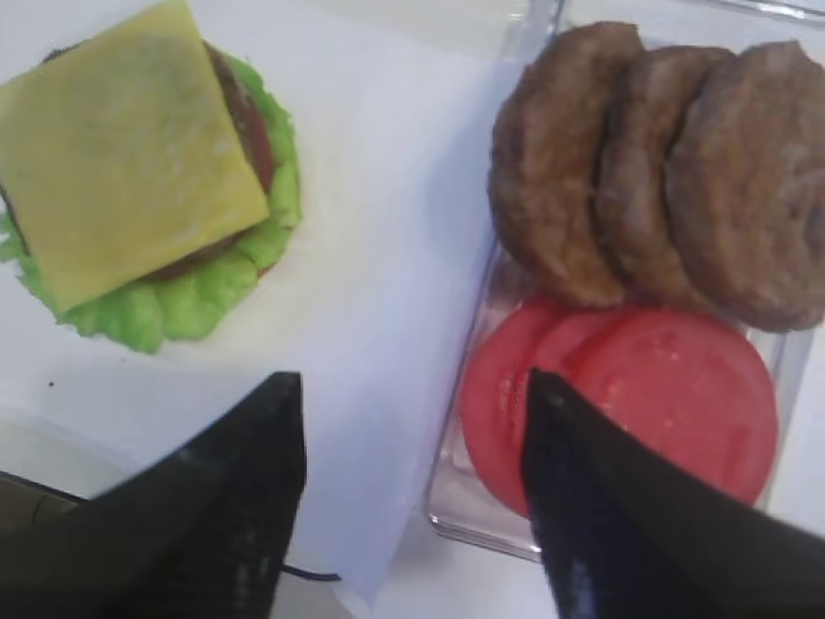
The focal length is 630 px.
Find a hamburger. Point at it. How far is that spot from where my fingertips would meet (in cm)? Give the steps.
Where the fingertips would meet: at (413, 419), depth ~ 12.2 cm
Hamburger: at (164, 206), depth ~ 21.2 cm
Ahead = object depth - fingertip depth = 21.2 - 12.2 = 9.0 cm
Right of the fingertips ~ -8.4 cm
Down from the fingertips ~ -5.3 cm
Total distance = sqrt(ahead**2 + right**2 + down**2) = sqrt(9.0**2 + (-8.4)**2 + (-5.3)**2) = 13.4 cm
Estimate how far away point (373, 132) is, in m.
0.251
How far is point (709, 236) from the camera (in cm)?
18.5
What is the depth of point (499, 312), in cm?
22.5
